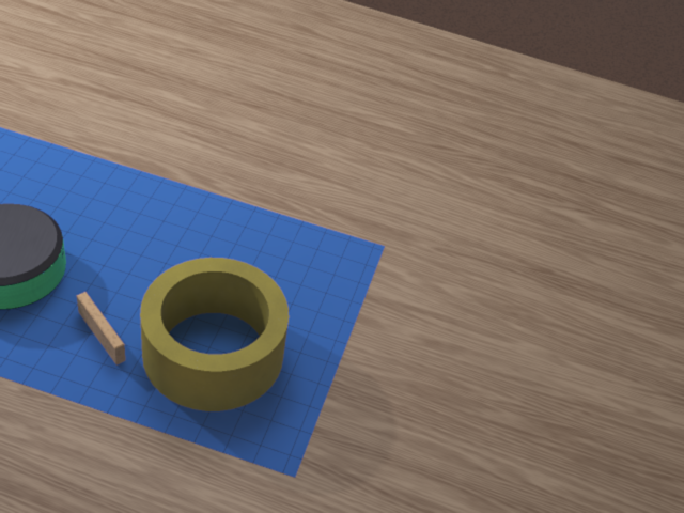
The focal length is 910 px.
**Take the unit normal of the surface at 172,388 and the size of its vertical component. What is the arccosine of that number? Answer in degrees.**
90

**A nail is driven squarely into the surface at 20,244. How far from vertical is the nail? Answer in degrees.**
0

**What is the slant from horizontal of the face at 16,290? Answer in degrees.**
90

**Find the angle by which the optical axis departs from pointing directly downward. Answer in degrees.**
44

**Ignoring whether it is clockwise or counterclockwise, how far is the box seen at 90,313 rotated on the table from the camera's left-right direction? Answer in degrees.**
52

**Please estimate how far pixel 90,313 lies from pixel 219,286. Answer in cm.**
10

